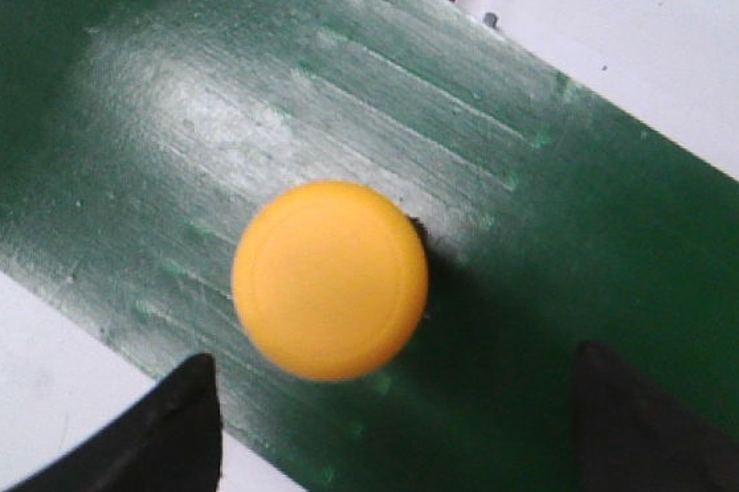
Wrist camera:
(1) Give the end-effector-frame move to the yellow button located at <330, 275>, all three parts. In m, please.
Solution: 0.015 left; 0.019 up; 0.012 forward
